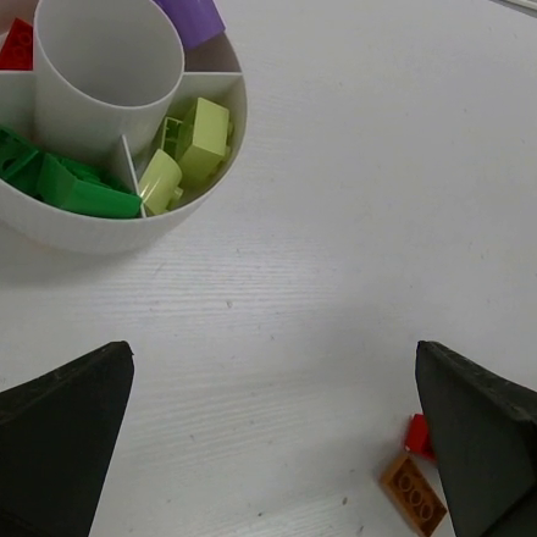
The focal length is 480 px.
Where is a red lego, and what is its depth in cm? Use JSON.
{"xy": [16, 45], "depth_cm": 26.2}
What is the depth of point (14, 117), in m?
0.24
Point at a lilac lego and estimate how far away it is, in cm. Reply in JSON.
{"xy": [191, 20], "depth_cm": 24.6}
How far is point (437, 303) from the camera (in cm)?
43.8
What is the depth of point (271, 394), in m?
0.35
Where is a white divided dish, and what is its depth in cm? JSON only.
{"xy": [78, 231], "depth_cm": 22.7}
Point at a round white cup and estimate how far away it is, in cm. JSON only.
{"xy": [108, 75], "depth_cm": 24.8}
